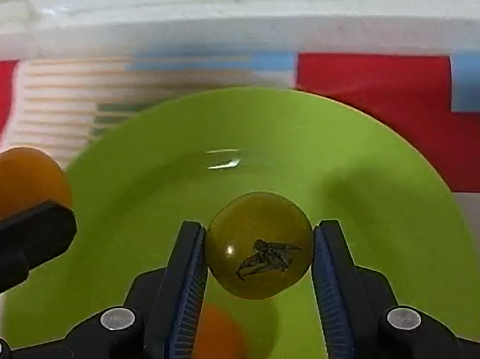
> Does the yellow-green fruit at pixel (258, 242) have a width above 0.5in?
yes
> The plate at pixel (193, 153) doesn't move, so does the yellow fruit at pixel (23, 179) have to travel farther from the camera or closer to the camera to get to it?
farther
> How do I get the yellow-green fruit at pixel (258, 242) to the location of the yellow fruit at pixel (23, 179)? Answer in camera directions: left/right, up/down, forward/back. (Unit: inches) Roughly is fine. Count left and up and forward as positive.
[+3, +0, +1]
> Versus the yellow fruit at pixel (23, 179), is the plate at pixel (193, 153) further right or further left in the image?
right
